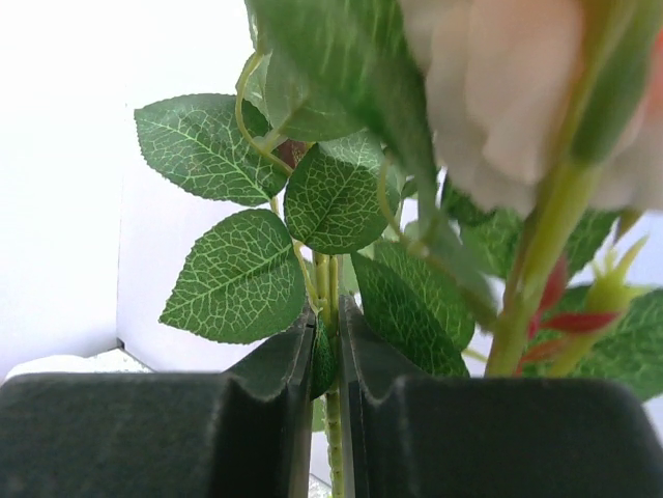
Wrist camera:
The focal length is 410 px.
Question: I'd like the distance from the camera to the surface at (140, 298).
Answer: 85.8 cm

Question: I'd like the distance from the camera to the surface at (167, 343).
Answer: 82.5 cm

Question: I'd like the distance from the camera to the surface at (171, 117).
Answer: 11.4 cm

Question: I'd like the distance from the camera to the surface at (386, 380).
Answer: 7.5 cm

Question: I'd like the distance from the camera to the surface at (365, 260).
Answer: 11.7 cm

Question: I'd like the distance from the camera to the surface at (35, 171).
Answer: 71.7 cm

